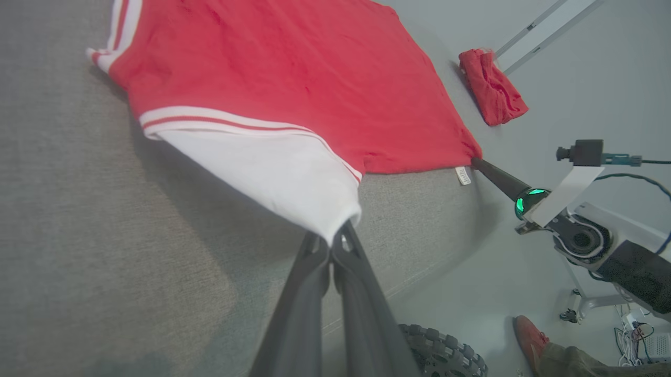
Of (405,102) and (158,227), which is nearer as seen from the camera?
(158,227)

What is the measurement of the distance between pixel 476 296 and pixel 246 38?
87.6 centimetres

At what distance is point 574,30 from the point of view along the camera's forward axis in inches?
40.61

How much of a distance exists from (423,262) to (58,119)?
291 mm

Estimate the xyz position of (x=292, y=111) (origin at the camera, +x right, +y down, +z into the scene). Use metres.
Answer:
(-0.034, -0.071, 0.205)

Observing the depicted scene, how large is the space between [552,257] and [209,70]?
1576mm

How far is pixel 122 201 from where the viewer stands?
13.0cm

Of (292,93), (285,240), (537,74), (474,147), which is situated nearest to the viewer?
(285,240)

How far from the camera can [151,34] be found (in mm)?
164

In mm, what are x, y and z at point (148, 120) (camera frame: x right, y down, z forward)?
(-99, -42, 133)

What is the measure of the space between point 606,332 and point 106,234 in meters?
1.997

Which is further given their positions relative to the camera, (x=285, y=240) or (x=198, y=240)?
(x=285, y=240)

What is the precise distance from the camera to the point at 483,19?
1025mm

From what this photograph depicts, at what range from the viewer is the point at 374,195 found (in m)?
0.239

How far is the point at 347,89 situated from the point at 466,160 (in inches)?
8.02

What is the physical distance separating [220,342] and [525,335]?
1.021 metres

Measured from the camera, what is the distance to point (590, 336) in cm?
110.8

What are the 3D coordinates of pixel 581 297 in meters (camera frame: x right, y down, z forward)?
(1.089, 0.428, 1.085)

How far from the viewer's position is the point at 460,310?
2.354ft

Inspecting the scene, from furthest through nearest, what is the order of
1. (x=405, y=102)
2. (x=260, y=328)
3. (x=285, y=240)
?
(x=405, y=102), (x=285, y=240), (x=260, y=328)

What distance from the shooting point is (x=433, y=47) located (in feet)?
1.707

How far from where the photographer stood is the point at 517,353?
0.780m
